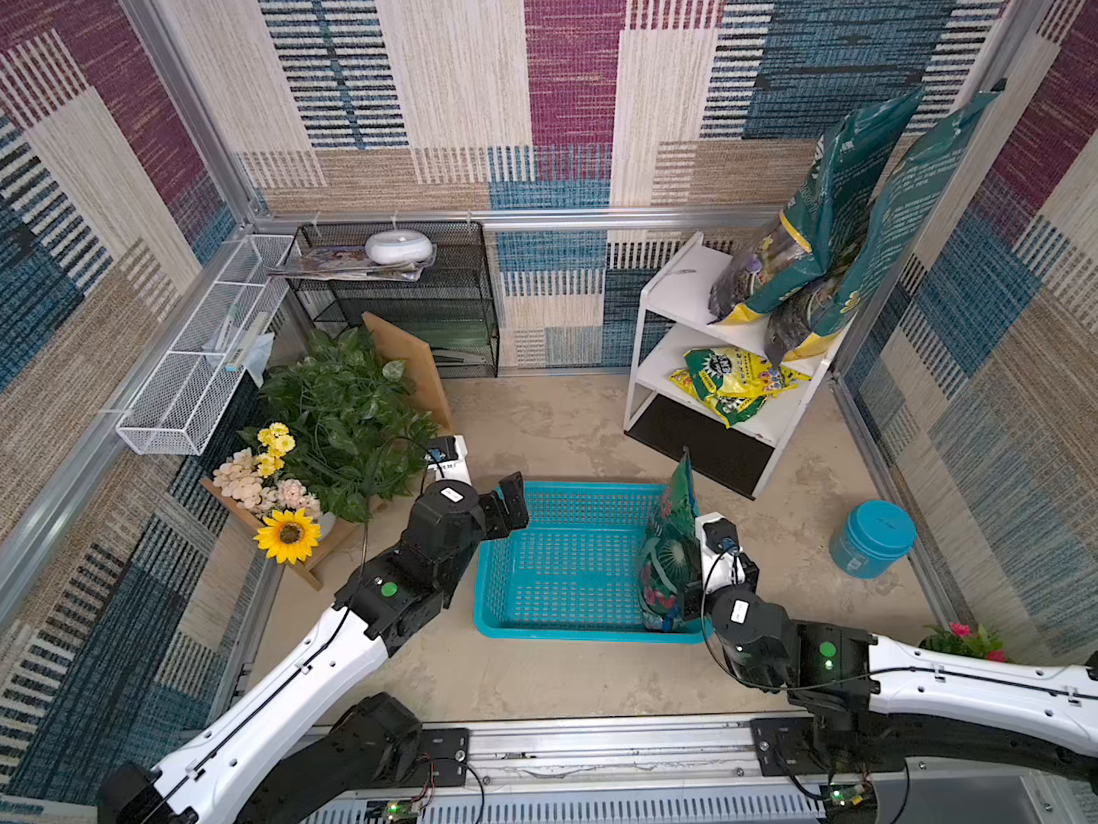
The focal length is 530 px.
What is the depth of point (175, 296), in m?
0.782
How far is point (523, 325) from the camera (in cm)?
117.1
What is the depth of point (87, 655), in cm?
62.7
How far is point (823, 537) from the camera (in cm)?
95.5
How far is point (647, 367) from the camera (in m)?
0.992
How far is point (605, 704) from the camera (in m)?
0.796
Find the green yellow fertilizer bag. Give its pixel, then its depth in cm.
(734, 384), 89.8 cm
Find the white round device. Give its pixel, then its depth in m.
(396, 246), 0.886 m
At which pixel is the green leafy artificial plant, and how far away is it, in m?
(347, 412), 0.827 m
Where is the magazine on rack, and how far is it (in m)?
(348, 262), 0.912 m
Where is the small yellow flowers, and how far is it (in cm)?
(277, 439), 71.2 cm
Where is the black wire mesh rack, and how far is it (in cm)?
(449, 306), 112.8 cm
